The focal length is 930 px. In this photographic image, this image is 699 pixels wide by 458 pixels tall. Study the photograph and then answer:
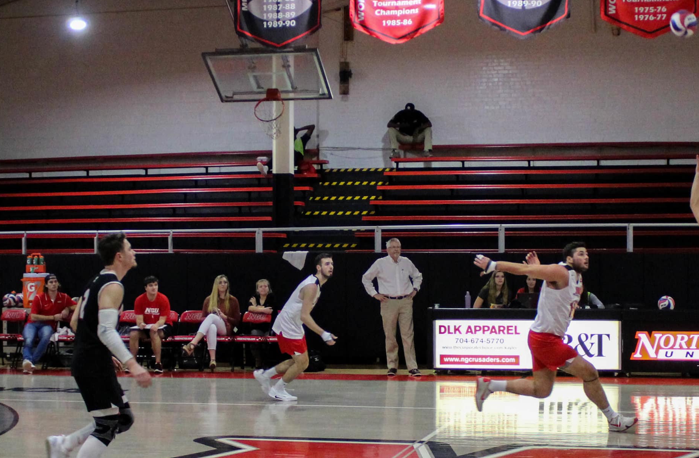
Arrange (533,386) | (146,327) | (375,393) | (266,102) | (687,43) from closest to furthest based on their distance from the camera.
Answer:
(533,386)
(375,393)
(146,327)
(266,102)
(687,43)

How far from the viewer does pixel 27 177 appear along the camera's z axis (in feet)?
77.6

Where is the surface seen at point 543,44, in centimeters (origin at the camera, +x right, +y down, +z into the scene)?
(460, -438, 2200)

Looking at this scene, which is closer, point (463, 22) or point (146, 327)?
point (146, 327)

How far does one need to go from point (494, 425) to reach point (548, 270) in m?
1.89

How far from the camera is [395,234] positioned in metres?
18.7

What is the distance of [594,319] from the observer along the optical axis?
1280 cm

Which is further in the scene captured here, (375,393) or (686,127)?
(686,127)

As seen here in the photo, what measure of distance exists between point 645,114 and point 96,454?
60.2 feet

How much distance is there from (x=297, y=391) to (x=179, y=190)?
1111 cm

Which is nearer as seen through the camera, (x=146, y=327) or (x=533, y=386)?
(x=533, y=386)

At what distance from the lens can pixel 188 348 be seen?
13.5 metres

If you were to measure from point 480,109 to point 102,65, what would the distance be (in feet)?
32.0

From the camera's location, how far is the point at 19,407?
10131 mm

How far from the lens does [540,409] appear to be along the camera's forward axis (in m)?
9.85

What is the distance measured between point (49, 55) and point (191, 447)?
18.8 m

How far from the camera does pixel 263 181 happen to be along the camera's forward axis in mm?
21681

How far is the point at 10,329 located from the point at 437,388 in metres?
8.14

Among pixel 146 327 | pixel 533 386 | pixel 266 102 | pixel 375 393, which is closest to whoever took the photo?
pixel 533 386

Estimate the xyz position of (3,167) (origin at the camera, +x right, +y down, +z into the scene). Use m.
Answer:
(-9.11, -1.63, 24.45)

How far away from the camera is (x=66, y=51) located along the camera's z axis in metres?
24.1

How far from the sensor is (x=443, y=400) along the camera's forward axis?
1057 cm

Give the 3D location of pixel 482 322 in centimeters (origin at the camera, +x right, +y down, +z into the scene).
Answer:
(187, 131, 1313)
